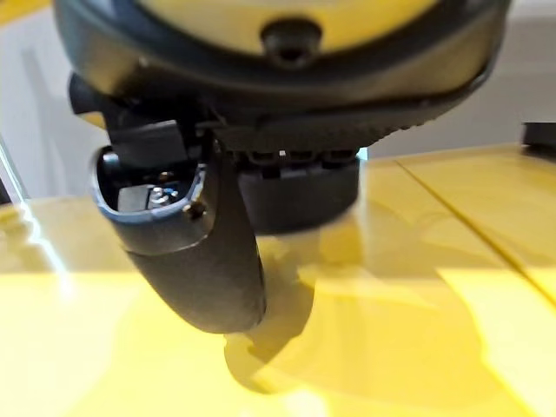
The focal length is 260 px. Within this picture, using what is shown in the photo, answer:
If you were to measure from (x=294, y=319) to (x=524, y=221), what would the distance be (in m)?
0.142

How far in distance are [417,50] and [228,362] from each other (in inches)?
3.93

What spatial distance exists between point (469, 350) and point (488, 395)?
15 millimetres

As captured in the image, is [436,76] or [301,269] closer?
[436,76]

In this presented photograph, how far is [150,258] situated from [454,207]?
18.5 cm

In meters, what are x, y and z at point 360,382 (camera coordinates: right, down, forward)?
(0.026, 0.052, 0.082)

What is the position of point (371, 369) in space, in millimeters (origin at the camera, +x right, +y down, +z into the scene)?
(31, 50, 85)

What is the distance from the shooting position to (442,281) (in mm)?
111

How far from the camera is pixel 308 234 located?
0.521ft

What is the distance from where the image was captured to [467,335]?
92 millimetres

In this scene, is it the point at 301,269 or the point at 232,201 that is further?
the point at 301,269

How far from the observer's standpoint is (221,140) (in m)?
0.063

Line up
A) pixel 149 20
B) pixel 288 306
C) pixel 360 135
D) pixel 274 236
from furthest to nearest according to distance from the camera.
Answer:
pixel 274 236 → pixel 288 306 → pixel 360 135 → pixel 149 20

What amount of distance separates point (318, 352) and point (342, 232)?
0.259 feet

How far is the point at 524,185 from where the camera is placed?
0.192 meters

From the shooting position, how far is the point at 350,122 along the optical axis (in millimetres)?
59

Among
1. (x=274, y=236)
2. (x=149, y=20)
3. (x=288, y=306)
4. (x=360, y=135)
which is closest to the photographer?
(x=149, y=20)

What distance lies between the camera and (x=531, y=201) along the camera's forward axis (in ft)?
0.537

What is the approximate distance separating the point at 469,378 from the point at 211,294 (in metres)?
0.082

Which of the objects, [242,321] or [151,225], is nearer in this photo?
[151,225]

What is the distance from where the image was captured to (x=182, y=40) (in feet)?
0.144

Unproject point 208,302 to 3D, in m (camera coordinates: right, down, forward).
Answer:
(-0.017, 0.021, 0.063)

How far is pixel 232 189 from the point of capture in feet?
0.200
